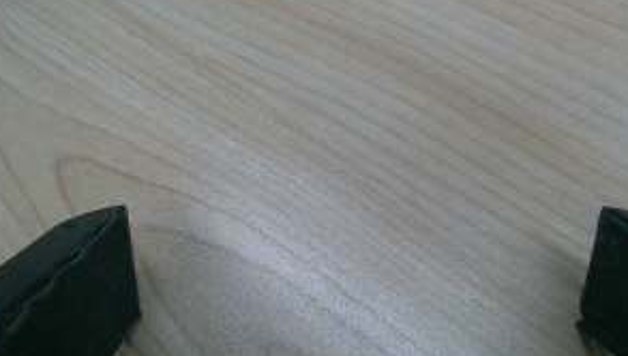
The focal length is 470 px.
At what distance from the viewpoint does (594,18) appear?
0.132 meters

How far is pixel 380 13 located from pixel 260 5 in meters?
0.034

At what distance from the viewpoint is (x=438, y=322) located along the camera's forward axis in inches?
3.66

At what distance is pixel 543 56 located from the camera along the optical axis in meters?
0.125

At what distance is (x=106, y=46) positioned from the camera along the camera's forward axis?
0.422 feet

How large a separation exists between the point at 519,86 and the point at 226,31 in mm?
80

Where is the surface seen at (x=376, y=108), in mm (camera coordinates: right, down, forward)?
(16, -17, 118)

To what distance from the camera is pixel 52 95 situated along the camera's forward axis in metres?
0.120

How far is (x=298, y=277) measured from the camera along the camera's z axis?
0.098m

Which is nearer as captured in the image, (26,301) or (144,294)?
(26,301)

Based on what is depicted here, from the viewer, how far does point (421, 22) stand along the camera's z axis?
5.18 inches

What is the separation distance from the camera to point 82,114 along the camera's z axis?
0.118 meters

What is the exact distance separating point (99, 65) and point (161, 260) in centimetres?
5.9

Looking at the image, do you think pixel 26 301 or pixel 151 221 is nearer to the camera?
pixel 26 301

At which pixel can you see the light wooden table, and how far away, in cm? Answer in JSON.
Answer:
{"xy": [326, 73], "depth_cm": 12.3}

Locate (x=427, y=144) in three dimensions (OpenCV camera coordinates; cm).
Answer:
(2.7, -0.8, 11.3)

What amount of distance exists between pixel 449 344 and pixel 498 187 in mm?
38
